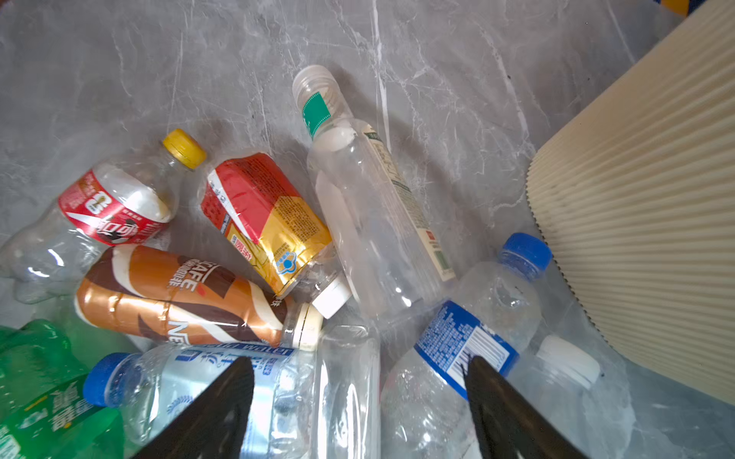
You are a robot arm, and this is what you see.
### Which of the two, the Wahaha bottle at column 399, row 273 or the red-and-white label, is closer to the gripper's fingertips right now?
The Wahaha bottle

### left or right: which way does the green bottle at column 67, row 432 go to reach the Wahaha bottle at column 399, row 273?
Right

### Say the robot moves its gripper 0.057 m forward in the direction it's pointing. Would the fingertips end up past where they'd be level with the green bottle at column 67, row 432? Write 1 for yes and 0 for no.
1

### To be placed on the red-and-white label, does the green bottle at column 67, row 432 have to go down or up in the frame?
Up

